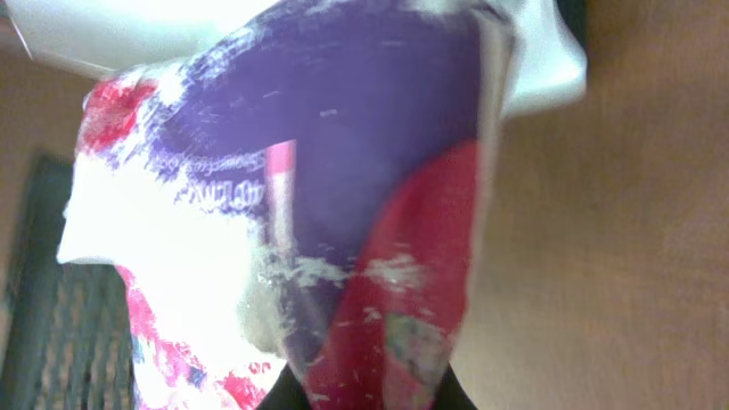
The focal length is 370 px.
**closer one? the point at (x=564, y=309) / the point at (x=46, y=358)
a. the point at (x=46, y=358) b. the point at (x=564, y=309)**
b

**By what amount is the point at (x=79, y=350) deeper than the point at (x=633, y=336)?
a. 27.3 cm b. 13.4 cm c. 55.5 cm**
a

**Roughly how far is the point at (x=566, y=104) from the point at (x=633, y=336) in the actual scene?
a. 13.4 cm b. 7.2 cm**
a

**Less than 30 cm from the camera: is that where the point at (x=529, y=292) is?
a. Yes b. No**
a

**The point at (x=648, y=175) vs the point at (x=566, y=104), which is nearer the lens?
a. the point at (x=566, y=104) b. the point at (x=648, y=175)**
b

